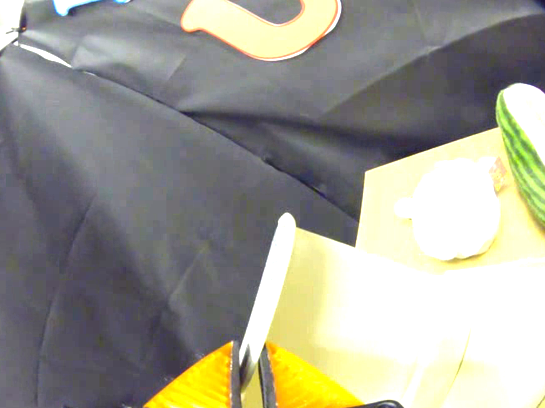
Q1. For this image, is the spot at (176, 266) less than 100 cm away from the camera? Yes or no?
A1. yes

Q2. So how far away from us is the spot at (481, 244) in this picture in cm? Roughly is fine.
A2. 28 cm

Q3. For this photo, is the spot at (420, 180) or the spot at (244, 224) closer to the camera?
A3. the spot at (420, 180)

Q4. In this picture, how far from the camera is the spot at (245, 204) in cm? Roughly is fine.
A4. 80 cm

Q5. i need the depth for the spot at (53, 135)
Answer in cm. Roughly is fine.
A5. 61 cm

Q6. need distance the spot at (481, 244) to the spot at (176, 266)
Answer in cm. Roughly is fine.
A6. 73 cm

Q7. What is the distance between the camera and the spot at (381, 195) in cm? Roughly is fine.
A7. 61 cm

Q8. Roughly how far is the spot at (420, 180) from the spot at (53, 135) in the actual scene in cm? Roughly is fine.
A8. 103 cm

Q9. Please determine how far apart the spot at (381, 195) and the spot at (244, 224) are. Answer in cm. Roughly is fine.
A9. 40 cm

